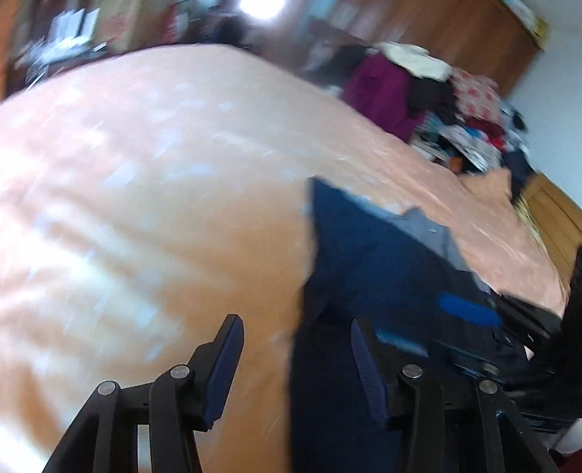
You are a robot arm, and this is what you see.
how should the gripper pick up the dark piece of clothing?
pinch a raised fold of the fabric and lift slowly so it doesn't drag the bed cover along.

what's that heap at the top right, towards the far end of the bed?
it looks like a pile of clothes or fabric in mixed colours, including purple, white and red.

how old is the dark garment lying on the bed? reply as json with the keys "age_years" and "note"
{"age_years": null, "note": "can't tell its age from a photo"}

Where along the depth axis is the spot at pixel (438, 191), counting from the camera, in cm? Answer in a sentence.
Along the camera's viewing axis, the spot at pixel (438, 191) is 69.6 cm out.

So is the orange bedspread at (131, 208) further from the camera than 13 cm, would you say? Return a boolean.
True

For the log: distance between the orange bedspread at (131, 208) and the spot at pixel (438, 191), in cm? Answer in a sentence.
The vector from the orange bedspread at (131, 208) to the spot at pixel (438, 191) has a length of 76.5 cm.

